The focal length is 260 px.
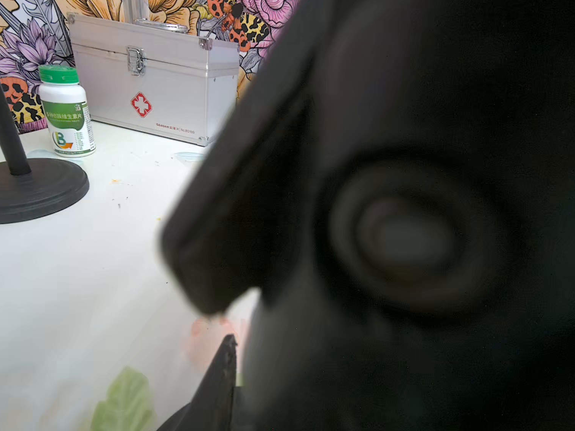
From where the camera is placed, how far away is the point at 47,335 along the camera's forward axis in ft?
0.51

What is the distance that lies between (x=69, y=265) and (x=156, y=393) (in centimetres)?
13.3

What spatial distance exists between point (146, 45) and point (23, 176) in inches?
10.64

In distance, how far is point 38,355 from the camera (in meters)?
0.15

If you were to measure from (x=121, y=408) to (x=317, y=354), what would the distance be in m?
0.15

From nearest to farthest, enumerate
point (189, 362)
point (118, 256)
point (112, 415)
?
point (112, 415), point (189, 362), point (118, 256)

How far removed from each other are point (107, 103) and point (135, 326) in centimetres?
45.2

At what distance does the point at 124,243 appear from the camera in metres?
0.23

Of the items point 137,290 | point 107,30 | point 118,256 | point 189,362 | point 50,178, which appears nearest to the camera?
point 189,362

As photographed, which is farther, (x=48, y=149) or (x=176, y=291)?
(x=48, y=149)

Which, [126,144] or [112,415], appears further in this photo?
[126,144]

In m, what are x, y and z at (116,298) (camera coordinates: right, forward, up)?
(-0.130, 0.187, -0.059)

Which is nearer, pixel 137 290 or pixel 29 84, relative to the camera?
pixel 137 290

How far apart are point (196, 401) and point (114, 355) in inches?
5.13

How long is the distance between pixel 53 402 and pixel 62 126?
33.3 centimetres

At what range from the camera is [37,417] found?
125 mm

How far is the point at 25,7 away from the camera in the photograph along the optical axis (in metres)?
0.37

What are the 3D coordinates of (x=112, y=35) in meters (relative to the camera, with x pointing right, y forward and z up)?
(-0.294, 0.395, 0.283)

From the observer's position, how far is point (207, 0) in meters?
0.54

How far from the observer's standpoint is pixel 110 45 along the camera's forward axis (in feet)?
1.32

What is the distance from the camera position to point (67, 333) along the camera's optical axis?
0.16m

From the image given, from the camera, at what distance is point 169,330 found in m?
0.18

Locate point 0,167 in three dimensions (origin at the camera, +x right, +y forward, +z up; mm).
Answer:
(-322, 259, 51)
